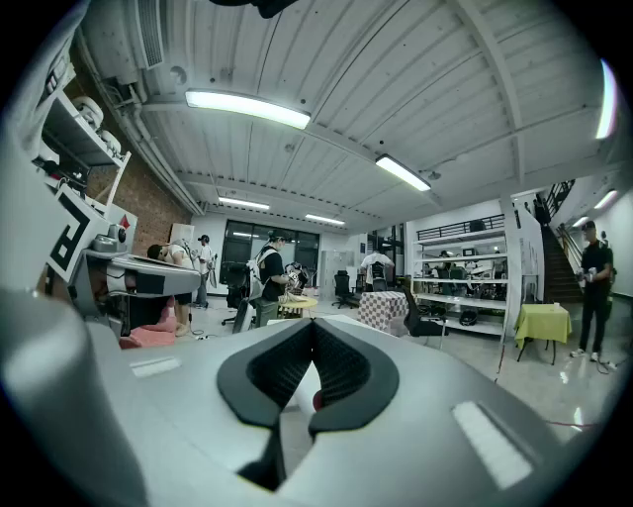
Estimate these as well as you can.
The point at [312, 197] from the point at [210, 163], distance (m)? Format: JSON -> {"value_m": 2.44}
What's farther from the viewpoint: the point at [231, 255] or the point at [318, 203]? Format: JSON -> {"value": "point at [231, 255]"}
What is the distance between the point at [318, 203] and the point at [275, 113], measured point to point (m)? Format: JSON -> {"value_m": 2.78}
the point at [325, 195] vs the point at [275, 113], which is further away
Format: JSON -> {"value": "point at [325, 195]"}
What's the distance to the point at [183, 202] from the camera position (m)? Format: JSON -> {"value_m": 3.30}
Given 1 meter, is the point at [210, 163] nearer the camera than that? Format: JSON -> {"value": false}
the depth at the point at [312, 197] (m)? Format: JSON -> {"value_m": 3.76}
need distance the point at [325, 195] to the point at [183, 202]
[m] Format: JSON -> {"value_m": 3.98}
